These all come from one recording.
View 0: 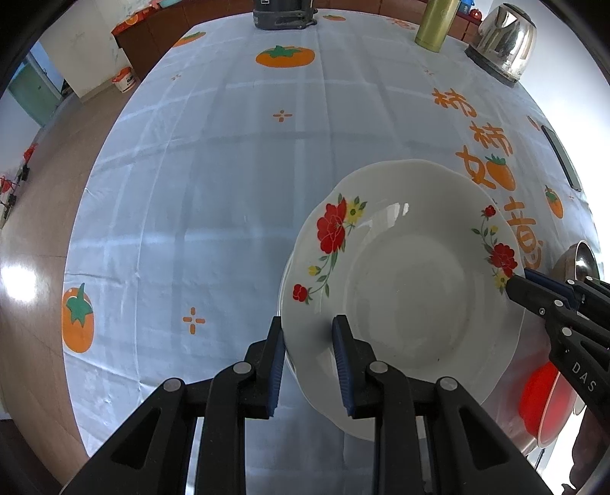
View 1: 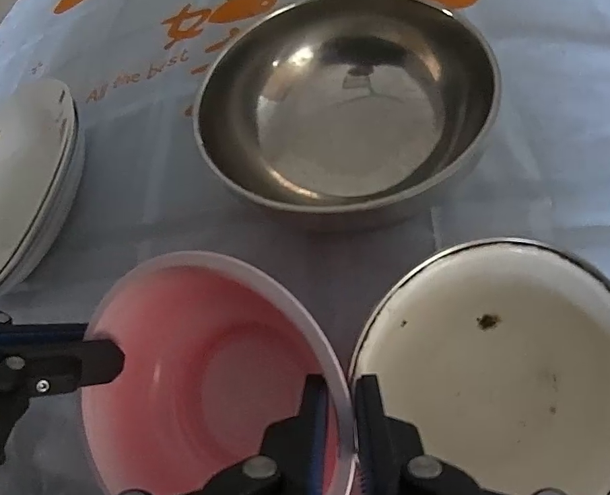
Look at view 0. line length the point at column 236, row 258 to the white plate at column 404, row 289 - 0.125m
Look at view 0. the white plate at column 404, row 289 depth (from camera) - 0.141m
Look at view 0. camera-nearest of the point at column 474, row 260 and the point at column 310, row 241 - The point at column 310, row 241
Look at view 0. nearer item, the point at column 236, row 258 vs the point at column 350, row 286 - The point at column 350, row 286
